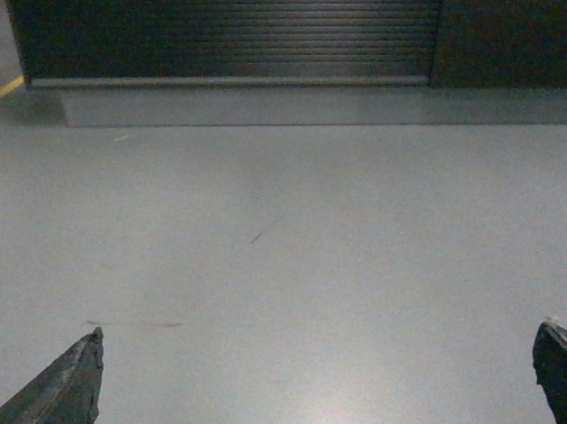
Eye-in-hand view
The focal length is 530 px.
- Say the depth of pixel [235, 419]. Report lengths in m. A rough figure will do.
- approx. 0.78 m
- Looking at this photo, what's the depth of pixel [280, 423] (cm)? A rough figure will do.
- approx. 78 cm
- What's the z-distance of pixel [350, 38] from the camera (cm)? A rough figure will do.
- approx. 173 cm
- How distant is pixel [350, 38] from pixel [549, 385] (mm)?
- approx. 1752 mm
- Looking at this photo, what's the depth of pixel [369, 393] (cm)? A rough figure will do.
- approx. 81 cm
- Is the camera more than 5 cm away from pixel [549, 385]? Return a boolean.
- true
